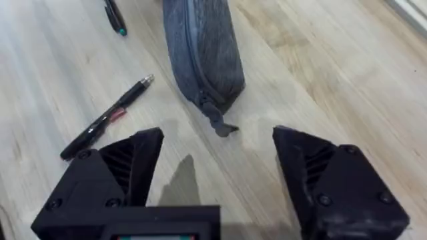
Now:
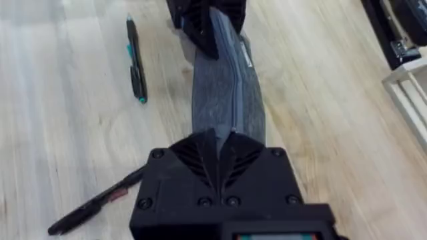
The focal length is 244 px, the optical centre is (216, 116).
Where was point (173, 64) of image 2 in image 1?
out of view
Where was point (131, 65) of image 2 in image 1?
[105, 5]
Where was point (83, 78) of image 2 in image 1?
[63, 28]
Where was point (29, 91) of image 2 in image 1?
[17, 49]
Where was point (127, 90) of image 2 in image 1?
[107, 28]
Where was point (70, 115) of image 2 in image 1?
[59, 60]
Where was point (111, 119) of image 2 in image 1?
[97, 55]
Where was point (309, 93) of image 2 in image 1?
out of view
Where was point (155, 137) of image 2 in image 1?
[141, 60]
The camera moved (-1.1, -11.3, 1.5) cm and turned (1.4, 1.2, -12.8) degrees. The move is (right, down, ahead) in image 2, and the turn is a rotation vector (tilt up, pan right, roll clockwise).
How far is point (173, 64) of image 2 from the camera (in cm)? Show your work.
In image 1: out of view, so can't triangulate
Depth by eye ≈ 34.4 cm
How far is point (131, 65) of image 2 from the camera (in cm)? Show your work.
In image 1: (105, 5)
Lens distortion: small
Corrected for the turn = (105, 5) rotated by (-1.4, -1.2, 12.8) degrees = (127, -11)
Shift in y = -11 - 65 = -76 px
Pixels from centre = -11 - 116 = -127 px
Depth = (focal length * move down - pixels from centre * move ahead) / shift = (244 * (-11.3) - (-127) * 1.5) / (-76) = (-2757.2 - (-190.5)) / (-76) = -2566.7 / (-76) = 33.8 cm
